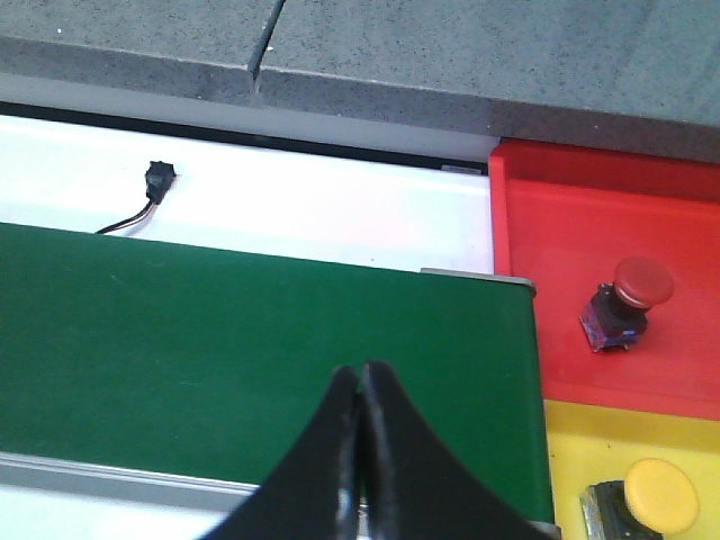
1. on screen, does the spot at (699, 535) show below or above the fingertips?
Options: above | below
below
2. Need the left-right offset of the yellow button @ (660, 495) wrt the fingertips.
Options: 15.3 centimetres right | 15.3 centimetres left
15.3 centimetres right
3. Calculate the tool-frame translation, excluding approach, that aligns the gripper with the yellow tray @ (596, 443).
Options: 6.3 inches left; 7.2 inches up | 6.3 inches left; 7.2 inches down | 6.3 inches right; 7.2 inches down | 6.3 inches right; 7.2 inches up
6.3 inches right; 7.2 inches down
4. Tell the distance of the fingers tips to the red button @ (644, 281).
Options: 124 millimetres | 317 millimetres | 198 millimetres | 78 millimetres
317 millimetres
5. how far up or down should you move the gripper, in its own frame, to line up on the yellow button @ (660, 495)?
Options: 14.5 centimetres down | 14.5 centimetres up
14.5 centimetres down
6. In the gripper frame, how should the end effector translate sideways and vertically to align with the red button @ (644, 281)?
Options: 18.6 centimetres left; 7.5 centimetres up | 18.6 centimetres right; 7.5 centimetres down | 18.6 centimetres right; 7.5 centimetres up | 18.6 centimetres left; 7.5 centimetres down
18.6 centimetres right; 7.5 centimetres down
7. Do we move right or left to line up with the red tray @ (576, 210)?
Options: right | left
right
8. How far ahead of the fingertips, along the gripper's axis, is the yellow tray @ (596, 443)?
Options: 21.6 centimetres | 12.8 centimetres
21.6 centimetres
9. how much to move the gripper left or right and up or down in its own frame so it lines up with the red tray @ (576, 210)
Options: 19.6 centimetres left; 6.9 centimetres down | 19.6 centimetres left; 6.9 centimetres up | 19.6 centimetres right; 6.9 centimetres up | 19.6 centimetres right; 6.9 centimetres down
19.6 centimetres right; 6.9 centimetres down
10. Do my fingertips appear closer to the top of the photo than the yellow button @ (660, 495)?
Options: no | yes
yes
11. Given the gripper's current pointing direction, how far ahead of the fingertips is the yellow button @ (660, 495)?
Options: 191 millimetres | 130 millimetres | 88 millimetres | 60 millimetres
130 millimetres
